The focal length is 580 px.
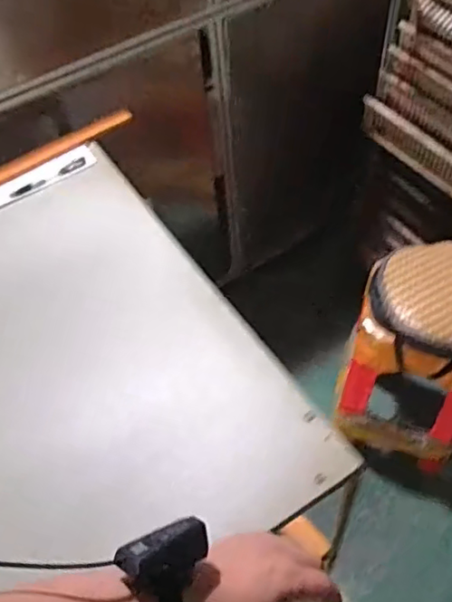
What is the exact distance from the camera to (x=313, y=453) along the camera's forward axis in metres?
0.69

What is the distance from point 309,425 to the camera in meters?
0.71

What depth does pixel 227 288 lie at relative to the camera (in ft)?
5.67

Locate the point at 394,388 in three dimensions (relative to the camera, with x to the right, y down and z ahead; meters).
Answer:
(0.408, 0.213, 1.368)

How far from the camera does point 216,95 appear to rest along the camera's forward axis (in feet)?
4.42

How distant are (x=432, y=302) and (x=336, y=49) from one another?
672 mm

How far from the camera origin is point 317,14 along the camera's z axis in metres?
1.36

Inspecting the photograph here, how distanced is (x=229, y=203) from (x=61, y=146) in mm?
567

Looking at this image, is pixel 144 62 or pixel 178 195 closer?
pixel 144 62

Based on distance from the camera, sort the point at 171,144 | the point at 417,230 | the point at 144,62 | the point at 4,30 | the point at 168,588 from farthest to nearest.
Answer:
the point at 417,230, the point at 171,144, the point at 144,62, the point at 4,30, the point at 168,588

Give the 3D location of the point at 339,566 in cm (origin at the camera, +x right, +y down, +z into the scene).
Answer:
(28.7, 67.2, 138.9)

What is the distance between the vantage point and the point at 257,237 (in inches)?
67.11

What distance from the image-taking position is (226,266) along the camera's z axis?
164.1cm

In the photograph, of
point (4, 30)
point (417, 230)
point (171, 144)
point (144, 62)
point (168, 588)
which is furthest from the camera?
point (417, 230)

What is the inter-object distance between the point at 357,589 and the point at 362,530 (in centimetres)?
14.6

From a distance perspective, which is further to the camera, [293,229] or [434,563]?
[293,229]

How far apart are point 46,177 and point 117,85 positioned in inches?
10.68

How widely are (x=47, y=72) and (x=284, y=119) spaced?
2.036 ft

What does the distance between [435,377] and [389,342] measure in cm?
13.2

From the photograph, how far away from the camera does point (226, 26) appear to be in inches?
49.25

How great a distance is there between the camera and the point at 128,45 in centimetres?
116.3

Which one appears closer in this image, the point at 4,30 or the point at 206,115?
the point at 4,30

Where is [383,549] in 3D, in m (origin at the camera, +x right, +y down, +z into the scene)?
(0.401, 0.632, 1.392)
